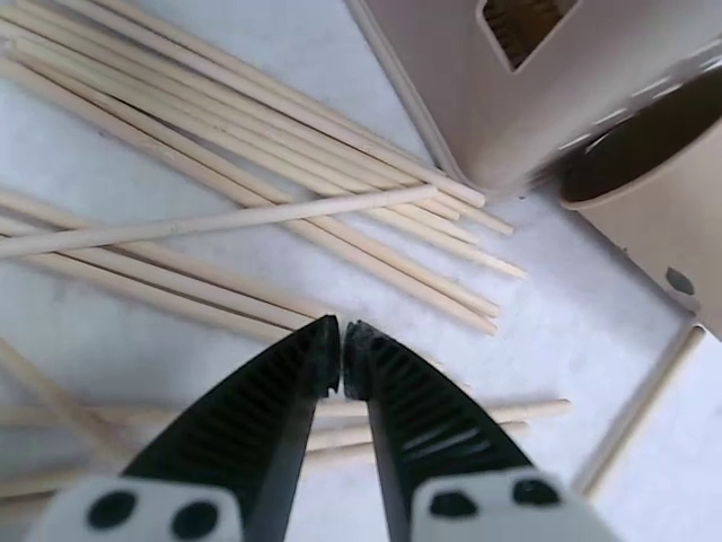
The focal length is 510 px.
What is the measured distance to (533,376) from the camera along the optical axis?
0.193 metres

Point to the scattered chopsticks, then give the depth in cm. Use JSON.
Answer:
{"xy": [226, 213], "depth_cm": 17.6}

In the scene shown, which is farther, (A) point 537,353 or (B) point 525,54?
(A) point 537,353

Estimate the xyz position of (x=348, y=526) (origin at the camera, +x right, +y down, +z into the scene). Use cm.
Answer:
(-0.7, 8.1, 16.3)

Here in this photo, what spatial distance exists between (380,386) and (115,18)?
6.47 inches

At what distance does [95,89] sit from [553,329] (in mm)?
187

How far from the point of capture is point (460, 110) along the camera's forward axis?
181mm

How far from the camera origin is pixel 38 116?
0.169m

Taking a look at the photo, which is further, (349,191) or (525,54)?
(349,191)

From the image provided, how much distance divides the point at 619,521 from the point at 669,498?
0.025 meters

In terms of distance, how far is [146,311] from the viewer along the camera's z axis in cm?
16.3

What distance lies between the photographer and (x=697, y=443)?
0.673 ft

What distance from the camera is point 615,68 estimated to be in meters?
0.128

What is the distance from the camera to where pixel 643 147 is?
205mm

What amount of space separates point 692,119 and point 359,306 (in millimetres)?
142

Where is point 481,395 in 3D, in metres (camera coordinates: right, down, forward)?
(0.040, 0.045, 0.186)

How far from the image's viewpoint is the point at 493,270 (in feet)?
0.658
